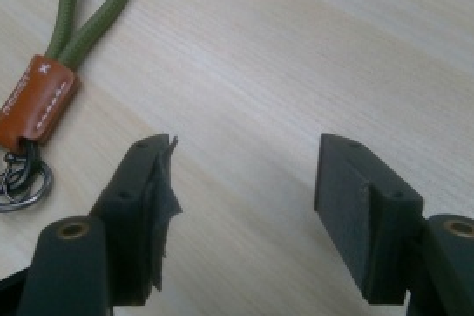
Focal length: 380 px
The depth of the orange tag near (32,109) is 151 millimeters.
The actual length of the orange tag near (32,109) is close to 40 millimeters.
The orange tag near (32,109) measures 21 millimeters across.
